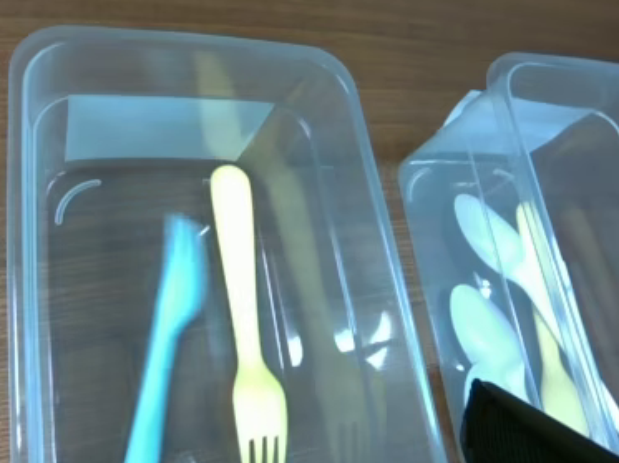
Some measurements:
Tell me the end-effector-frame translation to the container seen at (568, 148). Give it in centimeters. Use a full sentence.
The hand-frame displacement from the fingertips to the container seen at (568, 148) is 21.6 cm right, 3.8 cm down and 25.6 cm forward.
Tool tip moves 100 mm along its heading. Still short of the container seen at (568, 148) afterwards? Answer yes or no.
Yes
